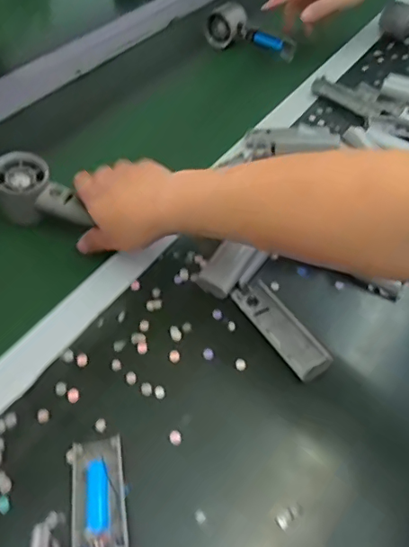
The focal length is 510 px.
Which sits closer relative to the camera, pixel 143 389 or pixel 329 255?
pixel 329 255

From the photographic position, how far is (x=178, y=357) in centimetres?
43.6

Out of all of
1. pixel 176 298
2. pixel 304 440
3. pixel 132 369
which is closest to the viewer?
pixel 304 440

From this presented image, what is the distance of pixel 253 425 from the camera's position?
15.35 inches

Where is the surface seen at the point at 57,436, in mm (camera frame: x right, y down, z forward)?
(-111, 124, 391)

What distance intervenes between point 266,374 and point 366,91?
520 mm

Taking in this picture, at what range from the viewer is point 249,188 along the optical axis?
379 mm

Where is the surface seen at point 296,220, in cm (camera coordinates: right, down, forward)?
(6.6, -3.8, 36.5)

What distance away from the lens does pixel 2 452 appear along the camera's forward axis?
381mm

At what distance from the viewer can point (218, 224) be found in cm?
40.4

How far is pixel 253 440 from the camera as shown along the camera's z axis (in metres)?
0.381

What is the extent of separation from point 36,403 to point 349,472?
0.803 ft

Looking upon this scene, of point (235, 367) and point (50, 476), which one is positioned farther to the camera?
point (235, 367)

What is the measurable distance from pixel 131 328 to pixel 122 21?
1273 mm

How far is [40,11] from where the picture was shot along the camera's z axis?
1.332 meters

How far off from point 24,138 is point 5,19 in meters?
0.383

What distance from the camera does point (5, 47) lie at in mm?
1455

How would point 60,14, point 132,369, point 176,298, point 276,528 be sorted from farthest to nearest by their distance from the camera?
1. point 60,14
2. point 176,298
3. point 132,369
4. point 276,528

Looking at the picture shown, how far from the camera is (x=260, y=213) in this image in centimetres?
37.9

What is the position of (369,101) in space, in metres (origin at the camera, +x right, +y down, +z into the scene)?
(0.240, -0.249, 0.727)

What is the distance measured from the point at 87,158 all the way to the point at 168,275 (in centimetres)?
88.7

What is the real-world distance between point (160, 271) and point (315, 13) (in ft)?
1.750
